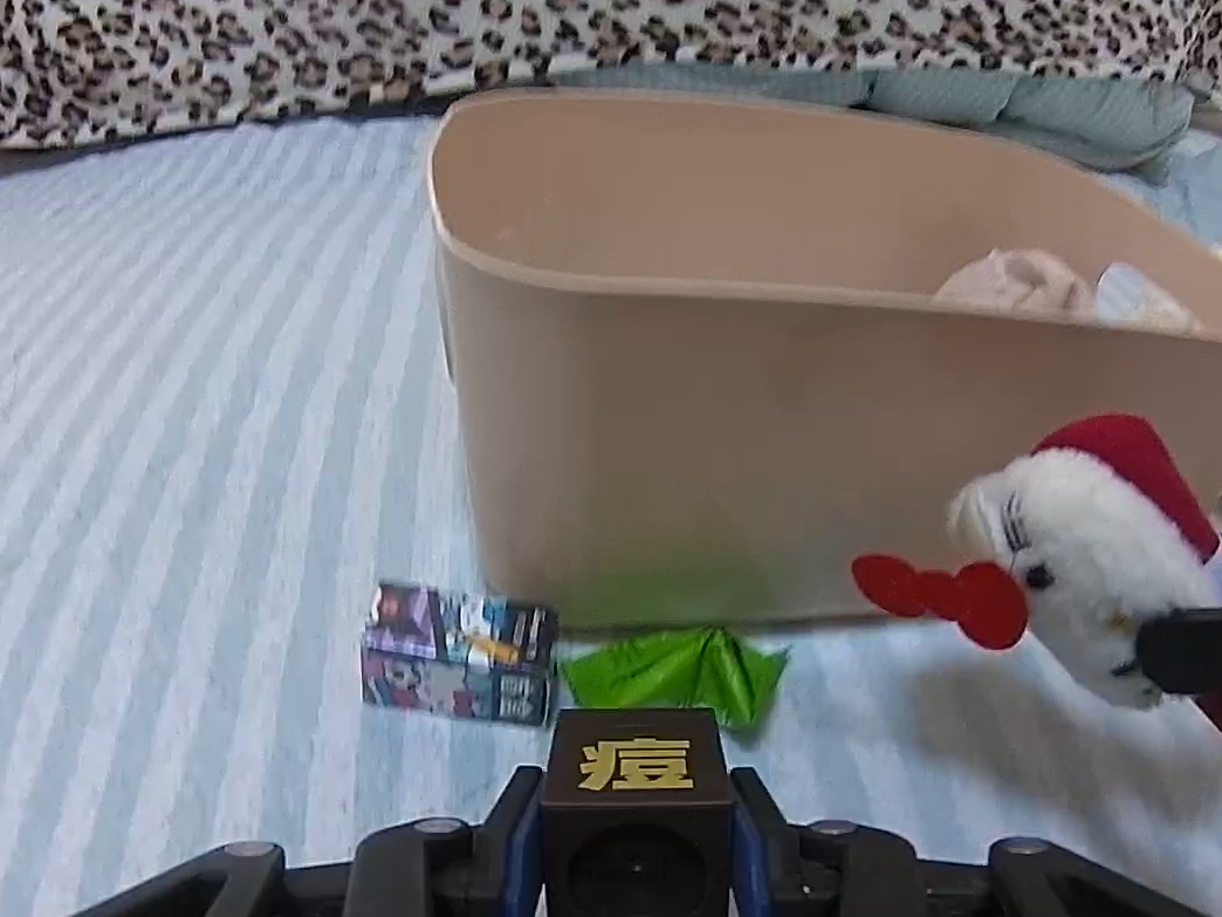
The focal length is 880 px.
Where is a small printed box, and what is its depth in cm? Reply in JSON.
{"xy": [457, 663], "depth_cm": 21.9}
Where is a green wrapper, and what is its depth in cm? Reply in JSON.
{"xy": [679, 678], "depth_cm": 23.5}
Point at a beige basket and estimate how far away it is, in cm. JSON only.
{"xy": [755, 473], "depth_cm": 21.4}
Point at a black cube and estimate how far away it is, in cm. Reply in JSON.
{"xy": [634, 825], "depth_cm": 12.5}
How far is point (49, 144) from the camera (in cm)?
55.9
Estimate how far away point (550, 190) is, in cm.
33.7
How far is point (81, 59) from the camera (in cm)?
52.3
